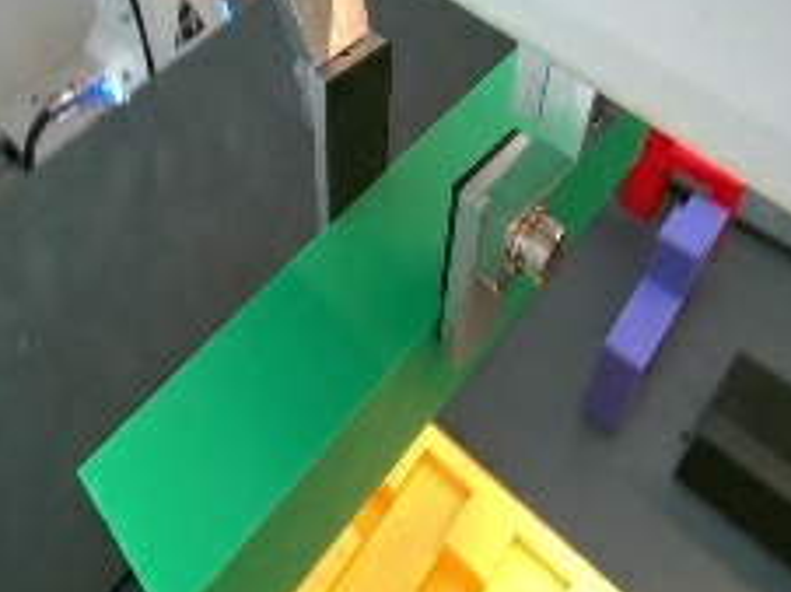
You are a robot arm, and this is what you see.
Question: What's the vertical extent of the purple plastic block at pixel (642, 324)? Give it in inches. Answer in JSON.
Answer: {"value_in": 2.6}

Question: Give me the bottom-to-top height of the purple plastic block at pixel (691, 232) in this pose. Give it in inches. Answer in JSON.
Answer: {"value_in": 3.9}

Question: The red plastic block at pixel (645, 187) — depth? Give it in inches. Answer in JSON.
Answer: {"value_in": 20.5}

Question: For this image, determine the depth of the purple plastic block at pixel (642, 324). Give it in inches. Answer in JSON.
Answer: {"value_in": 15.6}

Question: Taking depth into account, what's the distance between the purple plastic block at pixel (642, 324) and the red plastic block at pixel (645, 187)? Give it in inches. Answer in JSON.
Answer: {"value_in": 7.0}

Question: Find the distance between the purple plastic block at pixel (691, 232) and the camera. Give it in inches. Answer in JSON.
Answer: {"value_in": 15.3}

